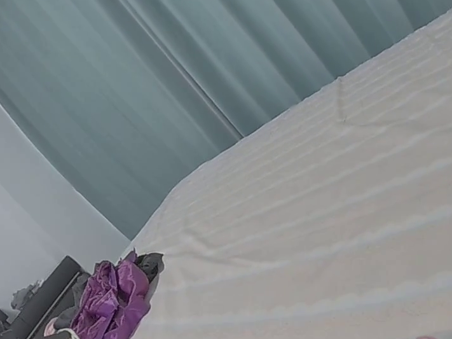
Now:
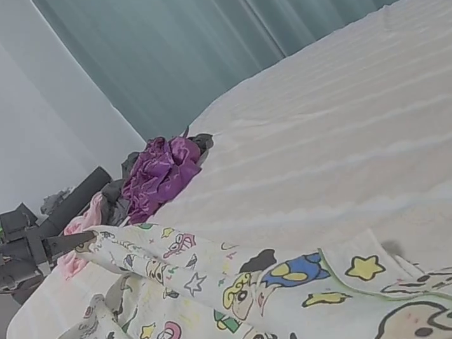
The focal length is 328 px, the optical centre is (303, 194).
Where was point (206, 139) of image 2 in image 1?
[155, 261]
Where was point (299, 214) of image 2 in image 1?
out of view
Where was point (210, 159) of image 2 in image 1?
[158, 295]
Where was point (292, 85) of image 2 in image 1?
[242, 192]
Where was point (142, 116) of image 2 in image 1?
[108, 201]
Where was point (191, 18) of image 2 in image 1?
[143, 101]
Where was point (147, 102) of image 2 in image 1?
[110, 187]
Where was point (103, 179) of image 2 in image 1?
[72, 269]
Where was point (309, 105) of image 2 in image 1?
[255, 243]
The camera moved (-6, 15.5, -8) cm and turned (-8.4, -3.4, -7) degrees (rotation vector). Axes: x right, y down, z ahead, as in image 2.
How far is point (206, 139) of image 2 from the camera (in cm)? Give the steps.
Match in image 1: (155, 261)
Lens distortion: too large to triangulate
Depth by eye ≈ 84.3 cm
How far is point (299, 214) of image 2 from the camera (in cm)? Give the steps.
Match in image 1: out of view, so can't triangulate
Depth by eye ≈ 32.3 cm
